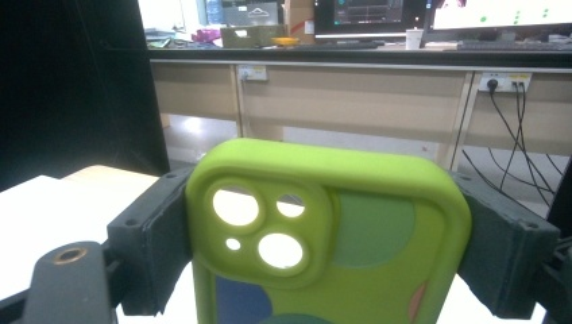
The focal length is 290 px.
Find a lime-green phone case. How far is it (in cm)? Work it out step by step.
Position in the image: (331, 228)
Endpoints: (190, 231), (468, 231)
Span in pixels = 468 - 190 = 278 px
Real span ≈ 7.6 cm
Depth = focal length × real span / span in pixels = 290 × 7.6 / 278 = 7.9 cm
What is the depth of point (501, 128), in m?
1.279
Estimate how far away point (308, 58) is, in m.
1.141
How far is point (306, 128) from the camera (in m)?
1.715
